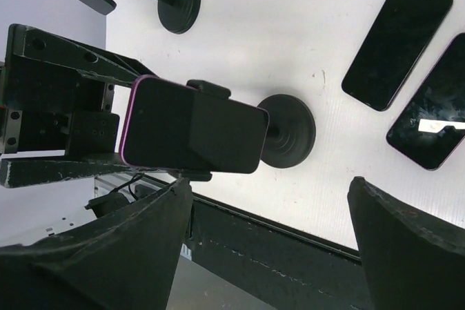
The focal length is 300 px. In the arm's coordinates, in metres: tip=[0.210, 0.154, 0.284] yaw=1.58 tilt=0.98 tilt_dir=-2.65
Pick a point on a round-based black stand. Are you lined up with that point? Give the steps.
Round-based black stand: at (289, 143)
Going straight down, the gripper lands at: (396, 151)
Gap right in the picture ≈ -0.150 m
Gap up in the picture ≈ 0.006 m
Picture right, in the arm's axes = (cos(yaw), sin(yaw)) = (cos(1.58), sin(1.58)) = (-0.009, 1.000)
Picture up, in the arm's axes = (-sin(yaw), cos(yaw)) = (-1.000, -0.009)
Move = gap right × picture right + gap up × picture up = -0.150 × (-0.009, 1.000) + 0.006 × (-1.000, -0.009) = (-0.005, -0.150) m
New position = tip + move = (0.210, 0.154) + (-0.005, -0.150) = (0.205, 0.004) m
Length of the move = √((-0.005)² + (-0.150)²) = 0.150 m
Lined up (within 0.02 m)? 0.150 ≥ 0.02, so no
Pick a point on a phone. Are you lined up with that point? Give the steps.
Phone: at (417, 5)
Going straight down, the gripper lands at: (396, 151)
Gap right in the picture ≈ 0.022 m
Gap up in the picture ≈ 0.169 m
Picture right, in the arm's axes = (cos(yaw), sin(yaw)) = (cos(1.58), sin(1.58)) = (-0.009, 1.000)
Picture up, in the arm's axes = (-sin(yaw), cos(yaw)) = (-1.000, -0.009)
Move = gap right × picture right + gap up × picture up = 0.022 × (-0.009, 1.000) + 0.169 × (-1.000, -0.009) = (-0.169, 0.020) m
New position = tip + move = (0.210, 0.154) + (-0.169, 0.020) = (0.041, 0.174) m
Length of the move = √((-0.169)² + 0.020²) = 0.170 m
Lined up (within 0.02 m)? 0.170 ≥ 0.02, so no
